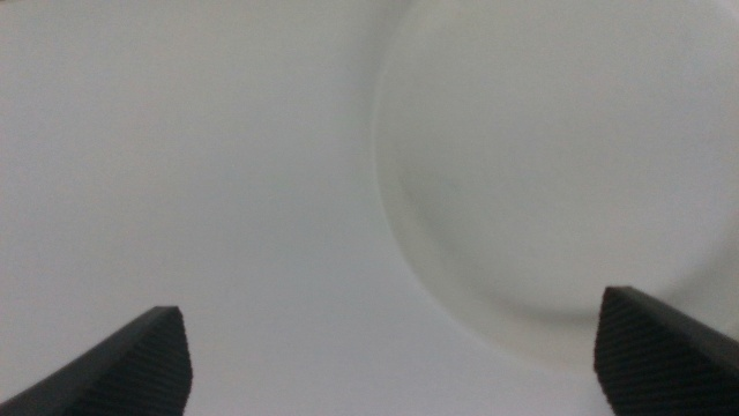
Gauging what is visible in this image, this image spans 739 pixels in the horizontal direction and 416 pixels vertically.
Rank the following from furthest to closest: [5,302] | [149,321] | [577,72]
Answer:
[5,302] > [577,72] > [149,321]

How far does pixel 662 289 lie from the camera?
0.237 metres

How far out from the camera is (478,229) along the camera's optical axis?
0.241m

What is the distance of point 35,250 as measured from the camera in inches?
9.86

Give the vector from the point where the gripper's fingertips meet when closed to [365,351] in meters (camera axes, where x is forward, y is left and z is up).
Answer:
(0.130, 0.008, -0.039)

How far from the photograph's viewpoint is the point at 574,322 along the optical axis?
24.1 centimetres

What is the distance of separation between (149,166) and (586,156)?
20.3 centimetres

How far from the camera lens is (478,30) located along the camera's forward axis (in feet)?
0.770

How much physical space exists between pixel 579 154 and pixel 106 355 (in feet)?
0.673

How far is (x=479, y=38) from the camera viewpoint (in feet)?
0.771

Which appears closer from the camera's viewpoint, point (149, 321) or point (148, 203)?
point (149, 321)

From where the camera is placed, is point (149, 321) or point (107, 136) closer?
point (149, 321)

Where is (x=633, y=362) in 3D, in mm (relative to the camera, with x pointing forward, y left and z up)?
(103, -51, -30)

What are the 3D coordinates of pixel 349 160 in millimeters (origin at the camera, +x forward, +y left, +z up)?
(243, 12, 24)

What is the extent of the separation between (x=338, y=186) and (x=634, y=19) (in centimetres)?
15.0

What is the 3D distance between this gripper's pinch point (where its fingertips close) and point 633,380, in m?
0.050

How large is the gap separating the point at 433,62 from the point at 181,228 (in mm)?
142

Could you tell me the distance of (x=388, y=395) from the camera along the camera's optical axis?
0.250m

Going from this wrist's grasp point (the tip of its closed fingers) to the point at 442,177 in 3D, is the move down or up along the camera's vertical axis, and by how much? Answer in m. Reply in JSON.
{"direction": "up", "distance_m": 0.044}

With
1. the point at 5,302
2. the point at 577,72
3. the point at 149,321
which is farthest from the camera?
the point at 5,302

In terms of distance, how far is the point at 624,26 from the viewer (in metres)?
0.231

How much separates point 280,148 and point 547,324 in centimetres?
14.9

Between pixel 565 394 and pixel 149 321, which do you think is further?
pixel 565 394

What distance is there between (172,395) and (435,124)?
0.166 metres

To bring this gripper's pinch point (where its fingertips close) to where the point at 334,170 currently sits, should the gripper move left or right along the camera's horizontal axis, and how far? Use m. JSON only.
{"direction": "left", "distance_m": 0.023}

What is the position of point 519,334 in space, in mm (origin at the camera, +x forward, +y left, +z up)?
(243, -67, -57)

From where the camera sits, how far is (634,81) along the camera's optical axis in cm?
23.1
